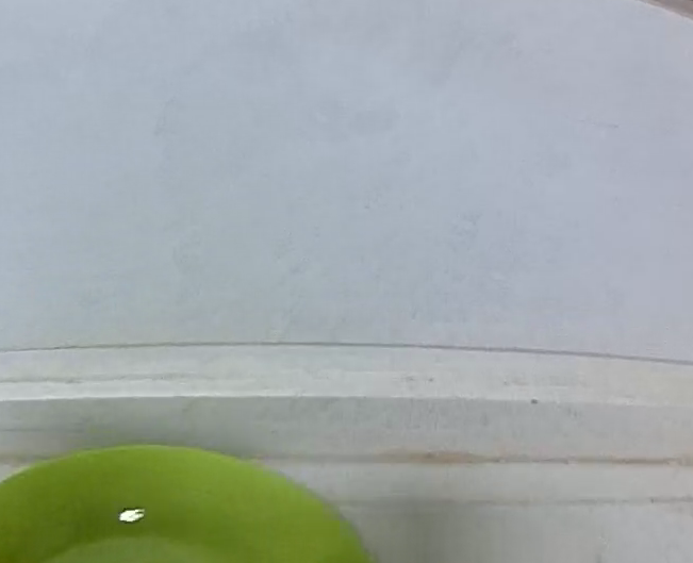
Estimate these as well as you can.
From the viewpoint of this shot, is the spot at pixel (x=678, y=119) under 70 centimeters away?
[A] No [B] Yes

[B]

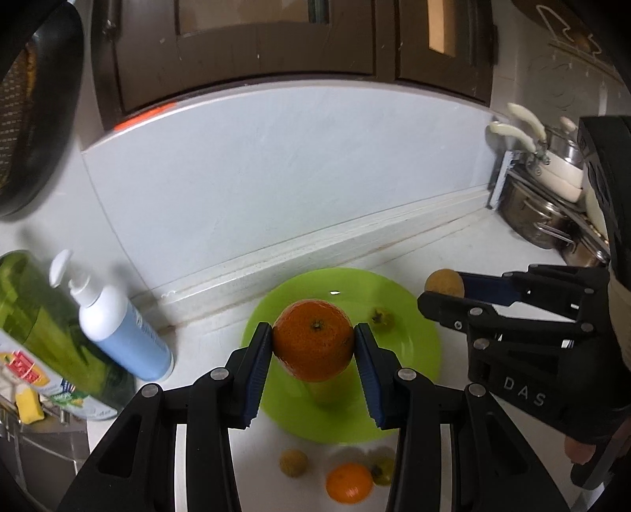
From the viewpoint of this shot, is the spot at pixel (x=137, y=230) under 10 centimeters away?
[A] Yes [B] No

[B]

